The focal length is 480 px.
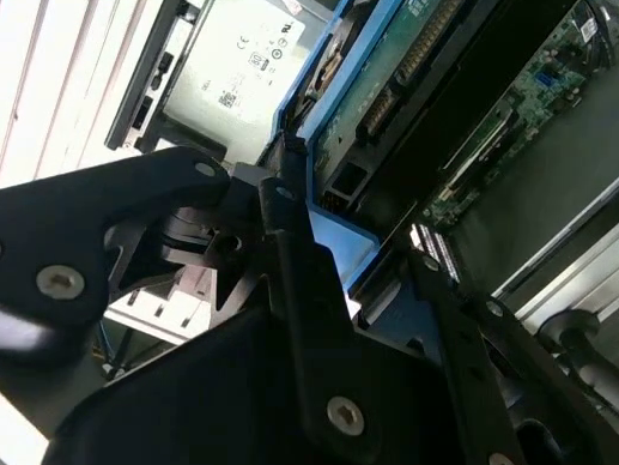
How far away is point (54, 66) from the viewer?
467 millimetres

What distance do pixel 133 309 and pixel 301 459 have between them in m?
0.649

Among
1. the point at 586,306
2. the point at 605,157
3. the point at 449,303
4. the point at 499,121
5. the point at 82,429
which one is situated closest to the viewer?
the point at 82,429

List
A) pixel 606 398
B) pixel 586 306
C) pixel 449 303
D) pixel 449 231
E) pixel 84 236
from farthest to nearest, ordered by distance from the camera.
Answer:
pixel 586 306, pixel 606 398, pixel 449 231, pixel 449 303, pixel 84 236

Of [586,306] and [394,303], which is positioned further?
[586,306]

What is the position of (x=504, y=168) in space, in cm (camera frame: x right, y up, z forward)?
(20.9, 6.9, 50.8)

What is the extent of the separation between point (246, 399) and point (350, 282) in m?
0.074

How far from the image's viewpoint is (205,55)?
30.6 centimetres

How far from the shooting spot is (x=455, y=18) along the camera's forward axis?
10.8cm

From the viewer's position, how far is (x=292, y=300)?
3.17 inches

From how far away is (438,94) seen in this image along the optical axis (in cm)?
11.6

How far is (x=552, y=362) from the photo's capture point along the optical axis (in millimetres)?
110

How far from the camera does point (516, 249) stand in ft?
1.375

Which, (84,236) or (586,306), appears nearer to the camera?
(84,236)

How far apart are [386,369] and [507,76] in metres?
0.075

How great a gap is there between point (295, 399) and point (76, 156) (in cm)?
53.9

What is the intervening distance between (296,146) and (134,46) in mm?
198

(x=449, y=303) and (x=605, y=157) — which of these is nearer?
(x=449, y=303)

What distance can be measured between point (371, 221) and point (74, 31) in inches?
17.43

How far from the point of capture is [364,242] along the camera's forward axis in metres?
0.132

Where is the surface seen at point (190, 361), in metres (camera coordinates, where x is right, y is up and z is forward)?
(-0.017, -0.019, 0.069)

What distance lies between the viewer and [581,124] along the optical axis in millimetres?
431

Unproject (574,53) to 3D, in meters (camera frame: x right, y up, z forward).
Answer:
(0.246, 0.166, 0.434)
